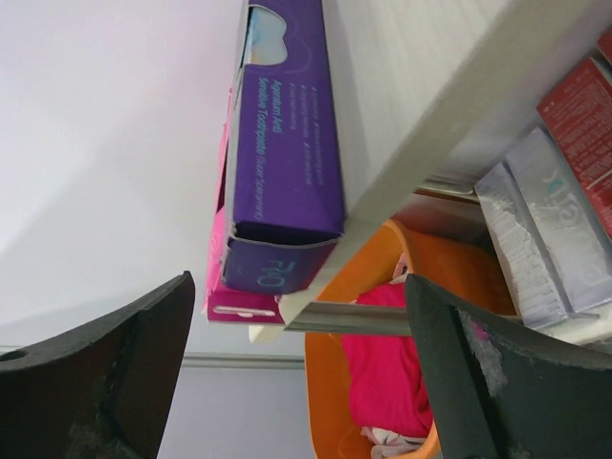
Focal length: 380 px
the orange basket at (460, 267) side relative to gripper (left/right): Right.
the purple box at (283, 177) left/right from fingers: 5 mm left.
